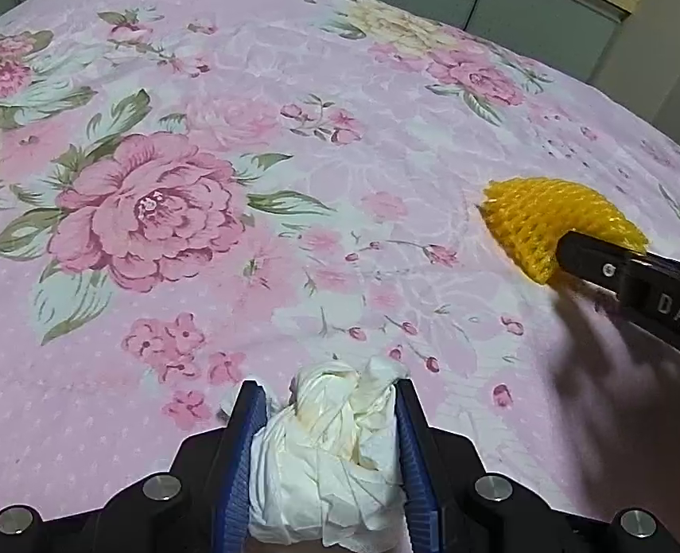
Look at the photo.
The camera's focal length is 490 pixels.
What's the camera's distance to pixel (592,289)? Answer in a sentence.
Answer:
From the viewpoint of this photo, pixel (592,289) is 218 mm away.
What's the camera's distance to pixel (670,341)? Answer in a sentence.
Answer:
From the viewpoint of this photo, pixel (670,341) is 115 mm away.
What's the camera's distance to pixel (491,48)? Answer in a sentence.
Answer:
From the viewpoint of this photo, pixel (491,48) is 398 mm away.
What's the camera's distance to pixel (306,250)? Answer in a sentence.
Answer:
From the viewpoint of this photo, pixel (306,250) is 183 mm away.
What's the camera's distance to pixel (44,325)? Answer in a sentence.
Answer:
From the viewpoint of this photo, pixel (44,325) is 133 mm away.
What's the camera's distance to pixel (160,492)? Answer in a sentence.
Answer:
From the viewpoint of this photo, pixel (160,492) is 72 mm away.
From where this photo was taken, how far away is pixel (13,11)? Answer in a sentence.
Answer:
Pixel (13,11) is at a depth of 256 mm.
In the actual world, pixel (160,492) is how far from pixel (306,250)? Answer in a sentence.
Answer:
Pixel (306,250) lies at a distance from pixel (160,492) of about 122 mm.
